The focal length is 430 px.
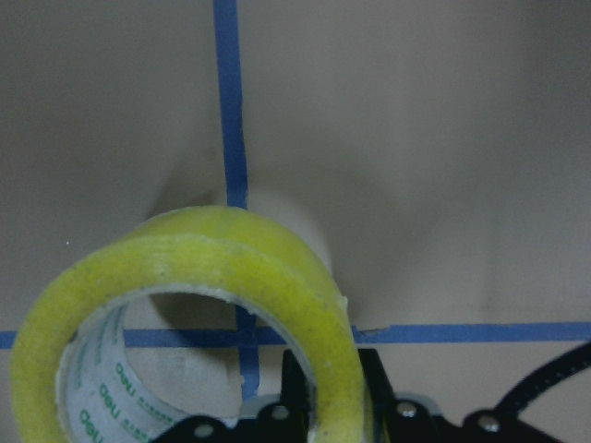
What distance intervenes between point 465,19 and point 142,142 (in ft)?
0.48

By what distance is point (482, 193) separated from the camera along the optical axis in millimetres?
190

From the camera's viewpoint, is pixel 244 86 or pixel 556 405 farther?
pixel 556 405

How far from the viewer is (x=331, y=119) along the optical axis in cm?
18.6

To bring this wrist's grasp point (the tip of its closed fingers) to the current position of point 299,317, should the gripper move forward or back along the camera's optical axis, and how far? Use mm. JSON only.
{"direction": "back", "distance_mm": 35}

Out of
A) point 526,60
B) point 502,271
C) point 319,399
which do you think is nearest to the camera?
point 319,399

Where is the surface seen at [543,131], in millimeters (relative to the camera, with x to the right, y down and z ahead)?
(106, -39, 183)

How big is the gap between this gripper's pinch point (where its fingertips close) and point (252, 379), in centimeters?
7.0

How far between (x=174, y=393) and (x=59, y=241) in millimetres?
96

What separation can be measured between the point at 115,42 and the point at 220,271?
0.408ft

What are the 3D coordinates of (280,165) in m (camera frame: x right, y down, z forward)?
(-0.007, -0.026, 0.192)

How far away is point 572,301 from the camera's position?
199mm

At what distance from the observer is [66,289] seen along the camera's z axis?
0.12m

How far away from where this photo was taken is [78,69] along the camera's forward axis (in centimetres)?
18.7

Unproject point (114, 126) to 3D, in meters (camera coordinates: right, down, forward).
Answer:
(-0.082, -0.043, 0.192)

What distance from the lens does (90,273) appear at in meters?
0.12

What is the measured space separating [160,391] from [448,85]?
0.20 meters

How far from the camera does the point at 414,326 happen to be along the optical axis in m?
0.21

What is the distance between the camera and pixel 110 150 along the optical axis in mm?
195

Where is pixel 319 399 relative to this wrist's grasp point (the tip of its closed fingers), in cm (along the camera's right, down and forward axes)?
(-0.5, -0.3, -2.8)

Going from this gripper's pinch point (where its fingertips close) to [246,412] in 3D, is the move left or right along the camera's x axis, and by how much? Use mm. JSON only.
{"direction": "left", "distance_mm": 26}

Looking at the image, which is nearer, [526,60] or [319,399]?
[319,399]

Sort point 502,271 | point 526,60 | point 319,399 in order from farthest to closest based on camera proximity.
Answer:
point 502,271
point 526,60
point 319,399

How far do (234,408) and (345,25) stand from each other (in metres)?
0.19

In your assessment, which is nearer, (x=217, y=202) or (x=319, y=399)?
(x=319, y=399)

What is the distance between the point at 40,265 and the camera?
0.688ft

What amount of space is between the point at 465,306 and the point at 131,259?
15.3 cm
